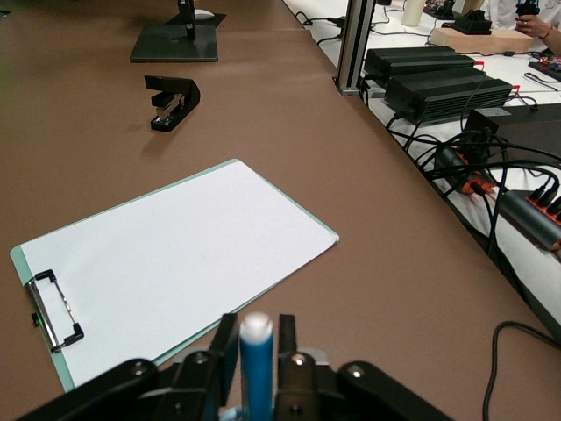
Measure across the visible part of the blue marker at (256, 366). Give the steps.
Actual span ≈ 1.4 cm
Edge pixels: (241, 366), (272, 366)
Span in the image = 272 - 241 = 31 px
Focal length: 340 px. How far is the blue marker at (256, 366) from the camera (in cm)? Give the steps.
Distance = focal length * actual span / span in the image = 340 * 1.4 / 31 = 15.4 cm
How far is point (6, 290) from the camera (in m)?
0.34
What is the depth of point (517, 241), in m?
0.45
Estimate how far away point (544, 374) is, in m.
0.30
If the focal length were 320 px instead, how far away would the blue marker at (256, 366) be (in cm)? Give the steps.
Distance = focal length * actual span / span in the image = 320 * 1.4 / 31 = 14.5 cm
